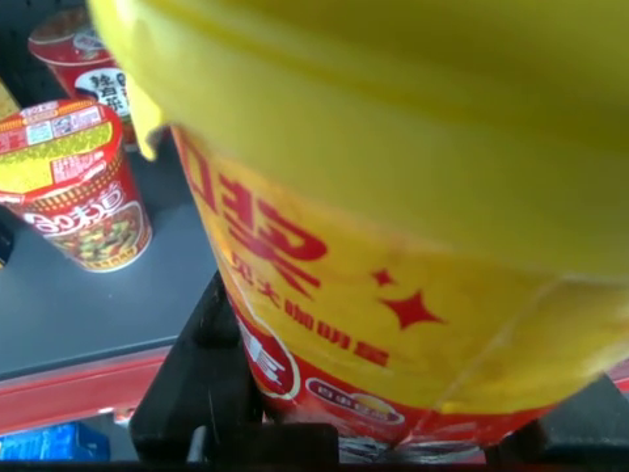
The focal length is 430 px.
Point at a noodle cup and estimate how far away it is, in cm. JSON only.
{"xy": [57, 184], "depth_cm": 24.9}
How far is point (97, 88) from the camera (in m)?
0.34
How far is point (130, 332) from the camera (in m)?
0.31
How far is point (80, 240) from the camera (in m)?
0.29
